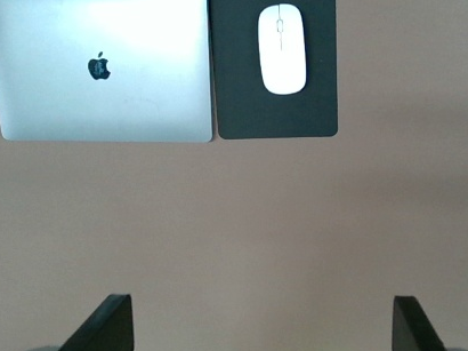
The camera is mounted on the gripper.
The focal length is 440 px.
the mouse at x=282, y=57 length - 11 cm
the mouse at x=282, y=57 z distance from camera - 57 cm
depth of the laptop at x=97, y=60 - 59 cm
grip width for the mouse at x=282, y=57 - 6 cm
